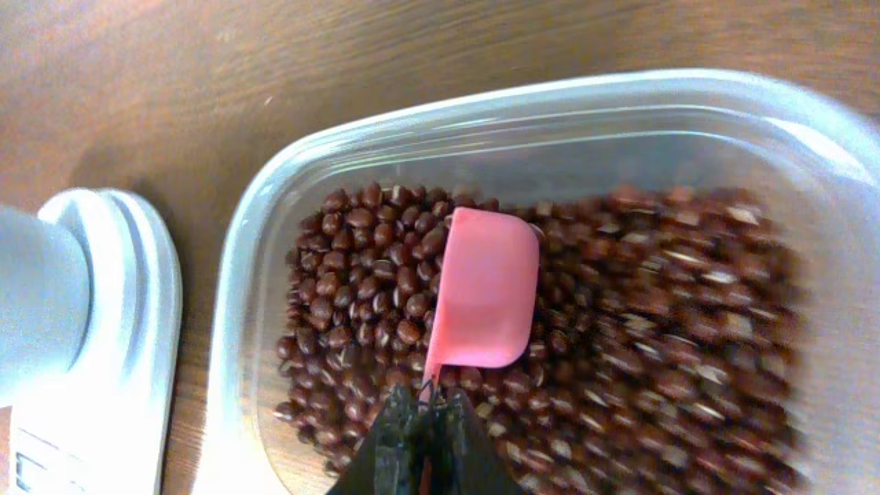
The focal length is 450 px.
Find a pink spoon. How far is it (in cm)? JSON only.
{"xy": [481, 330], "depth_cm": 10.8}
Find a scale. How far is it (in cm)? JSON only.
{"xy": [90, 420], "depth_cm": 25.1}
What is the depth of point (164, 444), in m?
0.258
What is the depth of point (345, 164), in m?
0.128
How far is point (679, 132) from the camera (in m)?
0.089
